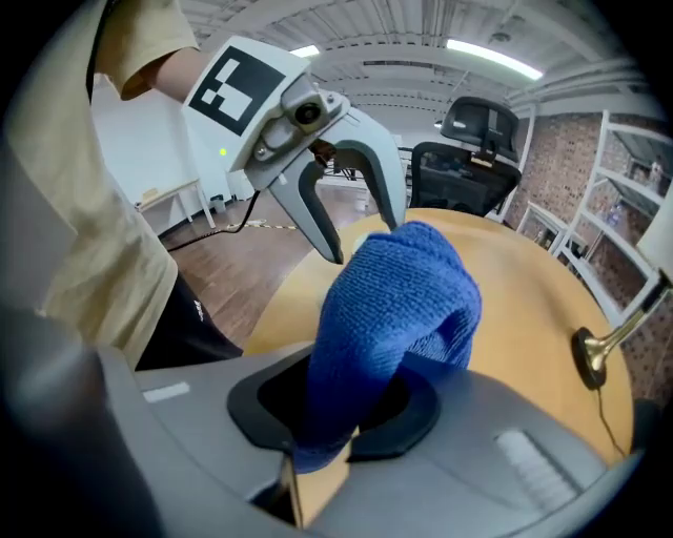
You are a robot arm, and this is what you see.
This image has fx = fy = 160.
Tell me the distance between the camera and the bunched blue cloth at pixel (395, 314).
Approximately 2.3in
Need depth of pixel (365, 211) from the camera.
Approximately 93.4in
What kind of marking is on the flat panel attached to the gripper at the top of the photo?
It has a black square with a blocky white pattern inside, like a fiducial marker.
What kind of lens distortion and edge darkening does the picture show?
Fisheye curvature with black corners
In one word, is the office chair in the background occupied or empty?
Empty
